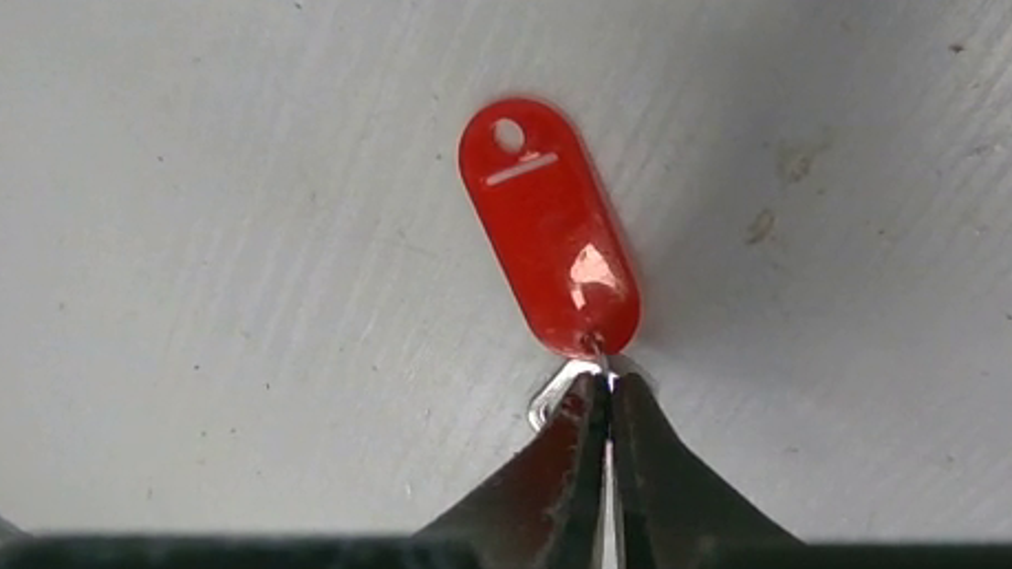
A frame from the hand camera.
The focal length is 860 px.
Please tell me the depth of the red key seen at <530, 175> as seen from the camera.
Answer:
146 mm
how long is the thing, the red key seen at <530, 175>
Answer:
48 mm
